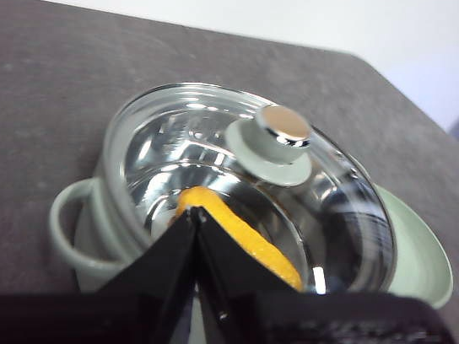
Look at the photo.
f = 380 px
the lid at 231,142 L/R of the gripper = right
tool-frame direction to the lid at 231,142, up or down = down
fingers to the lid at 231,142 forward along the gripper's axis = 15.0 cm
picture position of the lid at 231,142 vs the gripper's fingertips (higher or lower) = higher
